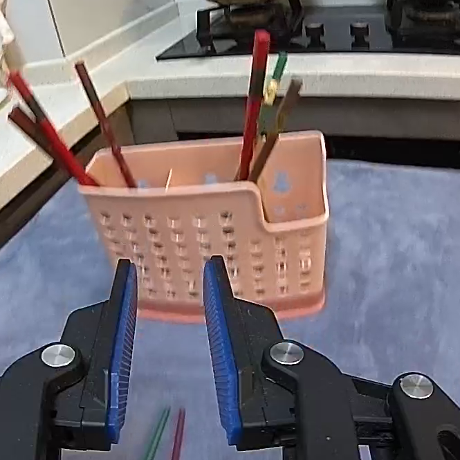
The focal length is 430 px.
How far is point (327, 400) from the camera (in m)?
0.062
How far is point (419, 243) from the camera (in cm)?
38.1
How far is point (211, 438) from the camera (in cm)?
26.6
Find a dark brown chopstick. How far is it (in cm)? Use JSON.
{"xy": [295, 84], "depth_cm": 24.2}
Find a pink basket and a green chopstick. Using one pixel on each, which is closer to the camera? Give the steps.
Pink basket: pixel (191, 216), depth ≈ 30.5 cm
Green chopstick: pixel (149, 459), depth ≈ 25.7 cm
Compare the depths: 25.7 < 30.5
Closer to the camera: green chopstick
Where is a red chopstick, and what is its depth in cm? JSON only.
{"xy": [260, 53], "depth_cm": 22.9}
